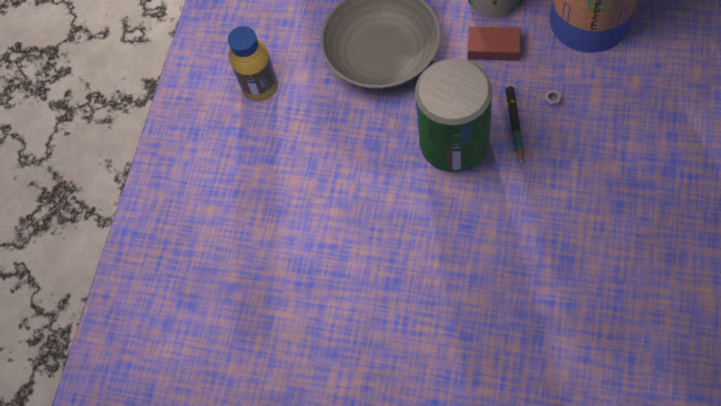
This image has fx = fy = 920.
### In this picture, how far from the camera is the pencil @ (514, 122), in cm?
Around 97.7 centimeters

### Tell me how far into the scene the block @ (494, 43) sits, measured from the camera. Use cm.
Around 100.9 centimeters

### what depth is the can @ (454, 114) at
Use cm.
Around 87.3 centimeters

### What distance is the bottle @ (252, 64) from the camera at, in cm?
Around 96.9 centimeters

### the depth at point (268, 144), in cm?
Around 100.7 centimeters

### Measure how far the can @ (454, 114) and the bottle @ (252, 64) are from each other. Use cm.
Around 23.3 centimeters

